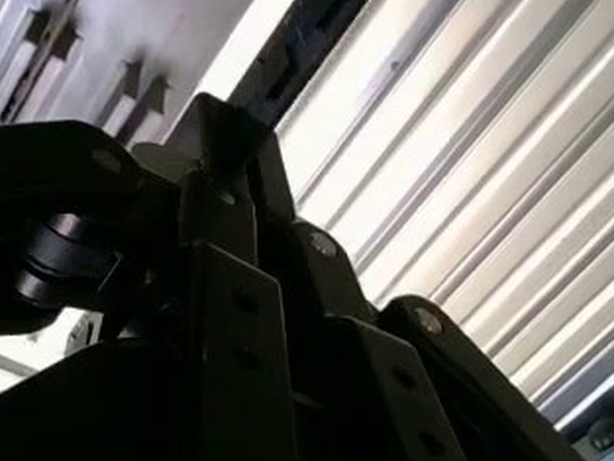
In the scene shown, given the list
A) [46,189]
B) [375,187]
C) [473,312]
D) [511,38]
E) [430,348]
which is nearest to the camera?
[46,189]

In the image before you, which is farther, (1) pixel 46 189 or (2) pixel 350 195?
(2) pixel 350 195

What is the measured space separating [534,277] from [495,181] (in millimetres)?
52

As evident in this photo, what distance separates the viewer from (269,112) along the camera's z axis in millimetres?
145

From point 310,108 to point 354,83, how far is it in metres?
0.02

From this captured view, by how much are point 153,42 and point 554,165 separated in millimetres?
159

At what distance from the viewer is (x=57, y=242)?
0.10m

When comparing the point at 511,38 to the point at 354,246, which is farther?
the point at 354,246

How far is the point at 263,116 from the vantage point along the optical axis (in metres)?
0.15

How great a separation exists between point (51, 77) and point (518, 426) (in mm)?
185

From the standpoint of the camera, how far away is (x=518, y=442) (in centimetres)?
10.4

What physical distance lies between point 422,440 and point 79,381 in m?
0.04

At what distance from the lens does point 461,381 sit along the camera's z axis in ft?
0.36

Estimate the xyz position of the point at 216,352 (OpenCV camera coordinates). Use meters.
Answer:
(-0.009, 0.013, 0.081)

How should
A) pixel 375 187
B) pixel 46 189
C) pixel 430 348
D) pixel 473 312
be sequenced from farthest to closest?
pixel 473 312 > pixel 375 187 > pixel 430 348 > pixel 46 189

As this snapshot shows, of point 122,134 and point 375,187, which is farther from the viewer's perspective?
point 375,187

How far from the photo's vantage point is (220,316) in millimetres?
88

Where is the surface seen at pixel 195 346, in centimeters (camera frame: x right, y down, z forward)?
(-1.2, 1.2, 8.1)

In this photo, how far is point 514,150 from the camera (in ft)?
0.99

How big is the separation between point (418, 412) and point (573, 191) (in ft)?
0.80

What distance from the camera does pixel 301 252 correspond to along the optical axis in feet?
0.41

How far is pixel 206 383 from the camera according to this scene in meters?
0.08

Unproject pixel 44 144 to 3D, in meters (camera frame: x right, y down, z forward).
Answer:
(-0.036, -0.012, 0.102)
